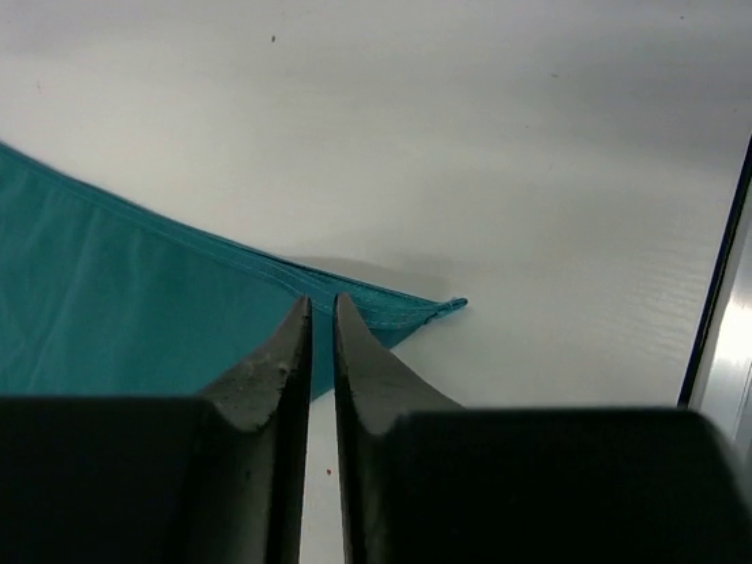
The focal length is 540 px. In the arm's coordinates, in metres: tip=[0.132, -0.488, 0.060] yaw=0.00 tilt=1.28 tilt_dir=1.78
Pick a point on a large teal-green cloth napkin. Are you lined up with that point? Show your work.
Large teal-green cloth napkin: at (45, 285)
Where the gripper would land if lowered straight down: (392, 329)
Error right in the image ≈ -0.221 m
Error up in the image ≈ 0.046 m
Image right, in the arm's axes = (cos(yaw), sin(yaw)) = (cos(0.00), sin(0.00)) = (1.000, 0.000)
Image up, in the arm's axes = (-sin(yaw), cos(yaw)) = (0.000, 1.000)
Move = error right × image right + error up × image up = -0.221 × (1.000, 0.000) + 0.046 × (0.000, 1.000) = (-0.221, 0.046) m
Target = tip + move = (0.132, -0.488) + (-0.221, 0.046) = (-0.089, -0.442) m
Distance to move = √((-0.221)² + 0.046²) = 0.226 m
Lined up (within 0.02 m)? 0.226 ≥ 0.02, so no
